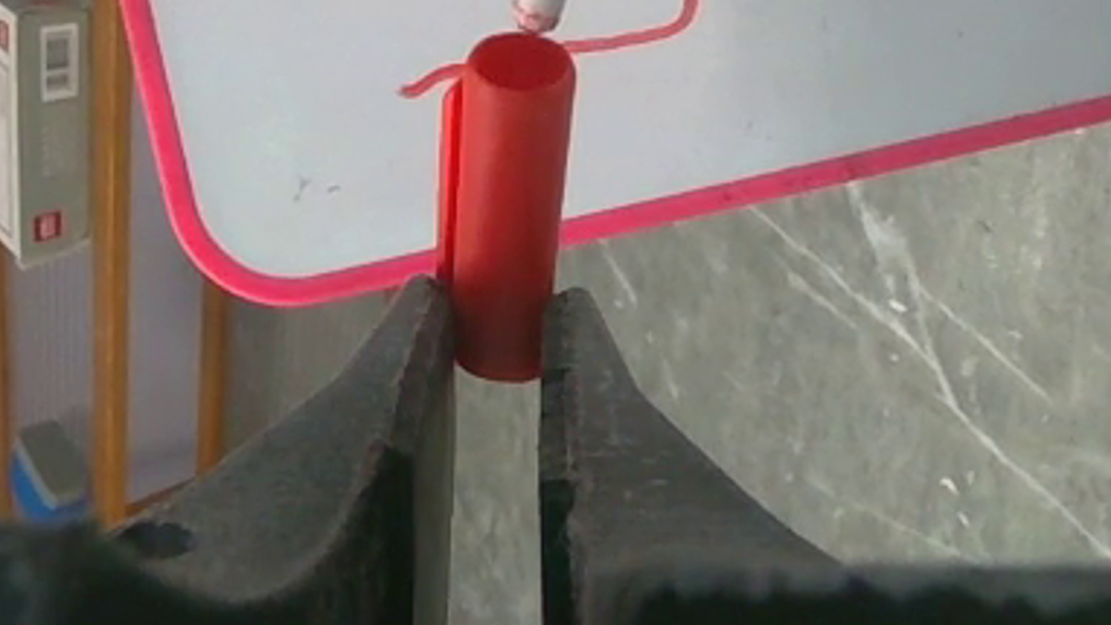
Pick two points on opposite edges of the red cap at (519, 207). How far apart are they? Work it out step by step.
True span ≈ 1.2 cm
Endpoints: (440, 200), (562, 211)
Span in the image = √((562 - 440)² + (211 - 200)²) = 122 px
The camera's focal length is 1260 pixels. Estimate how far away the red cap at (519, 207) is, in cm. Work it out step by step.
Distance from the camera = focal length × true span / span in the image = 1260 × 1.2 / 122 = 12.4 cm
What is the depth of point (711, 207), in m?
0.28
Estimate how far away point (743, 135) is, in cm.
27.9
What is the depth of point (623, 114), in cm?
27.6
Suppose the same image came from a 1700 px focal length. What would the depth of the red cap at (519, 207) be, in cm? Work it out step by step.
Distance from the camera = focal length × true span / span in the image = 1700 × 1.2 / 122 = 16.7 cm
